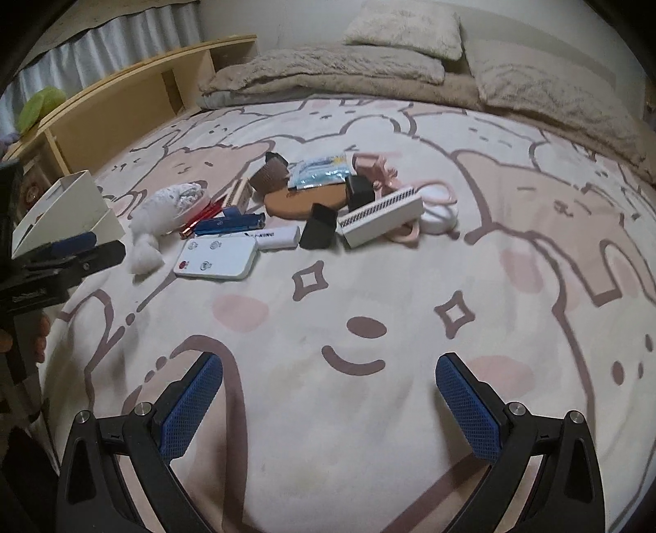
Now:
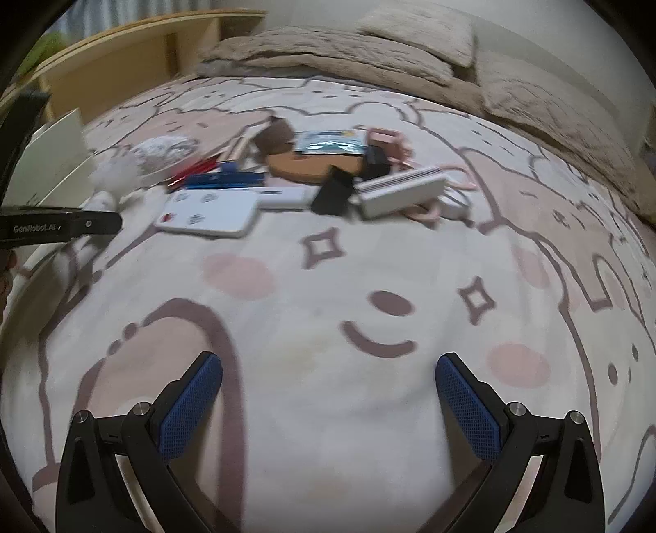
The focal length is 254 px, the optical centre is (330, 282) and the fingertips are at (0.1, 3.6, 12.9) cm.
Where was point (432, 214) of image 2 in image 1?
[413, 235]
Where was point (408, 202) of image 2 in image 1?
[389, 226]
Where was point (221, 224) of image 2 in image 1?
[226, 268]
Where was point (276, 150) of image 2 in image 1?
[273, 188]
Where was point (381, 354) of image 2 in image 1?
[355, 373]
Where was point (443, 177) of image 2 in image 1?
[420, 196]
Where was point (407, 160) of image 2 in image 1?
[391, 181]
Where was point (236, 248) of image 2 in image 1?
[239, 288]
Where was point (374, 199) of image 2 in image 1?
[352, 231]
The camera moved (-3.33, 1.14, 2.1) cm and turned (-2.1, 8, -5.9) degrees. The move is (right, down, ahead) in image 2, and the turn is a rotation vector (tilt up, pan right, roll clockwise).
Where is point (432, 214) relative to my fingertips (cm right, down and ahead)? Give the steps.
Match in image 1: (413, 235)
Lens distortion: too large to triangulate
Estimated depth ~ 16.8 cm
Right of the camera ~ 7.4 cm
Down from the camera ~ -4.9 cm
Offset = (right, down, depth) - fingertips = (7.4, -4.9, 16.8) - (0.1, 3.6, 12.9) = (7.3, -8.5, 3.9) cm
Between the fingers? no
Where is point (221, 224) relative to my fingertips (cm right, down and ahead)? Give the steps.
Match in image 1: (226, 268)
Lens distortion: small
Corrected for the turn = (226, 268) rotated by (2.1, -8, 5.9) degrees = (184, 244)
Parallax in x = 184 - 221 = -37 px
Pixels from centre = 184 - 330 = -146 px
Depth = (focal length * move right - pixels from centre * move ahead) / parallax = (254 * (-3.33) - (-146) * 2.1) / (-37) = (-845.82 - (-306.6)) / (-37) = -539.22 / (-37) = 14.6 cm
Right of the camera ~ -6.9 cm
Down from the camera ~ -3.7 cm
Offset = (right, down, depth) - fingertips = (-6.9, -3.7, 14.6) - (0.1, 3.6, 12.9) = (-7.0, -7.3, 1.7) cm
Between the fingers? no
